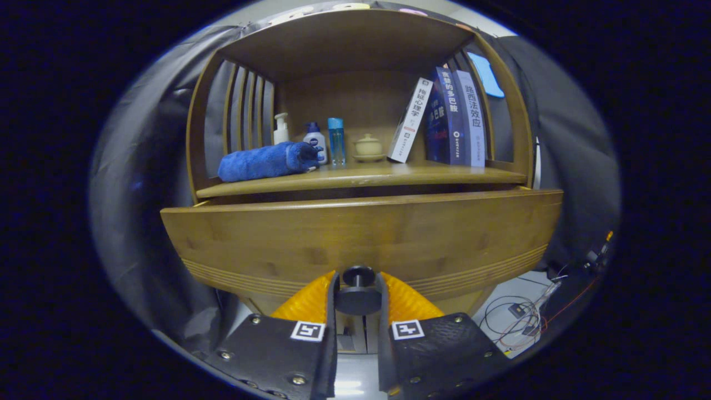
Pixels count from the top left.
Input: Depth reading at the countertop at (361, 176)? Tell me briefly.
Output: The camera is 20.4 centimeters from the countertop at (361, 176).
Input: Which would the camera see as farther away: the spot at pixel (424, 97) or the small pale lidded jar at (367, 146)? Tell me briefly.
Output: It's the small pale lidded jar at (367, 146).
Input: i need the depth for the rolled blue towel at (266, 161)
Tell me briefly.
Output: About 24.8 centimeters.
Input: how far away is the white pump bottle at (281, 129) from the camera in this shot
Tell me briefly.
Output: Around 42.2 centimeters.
